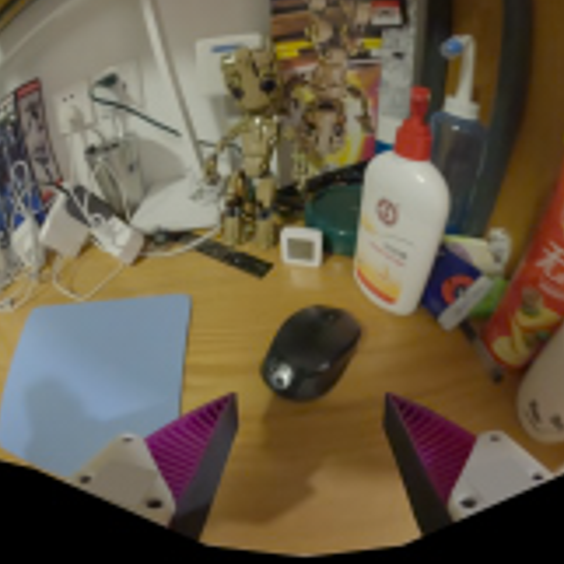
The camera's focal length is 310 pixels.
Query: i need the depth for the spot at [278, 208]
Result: 424 mm
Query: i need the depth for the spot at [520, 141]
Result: 232 mm
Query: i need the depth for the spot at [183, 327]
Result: 291 mm
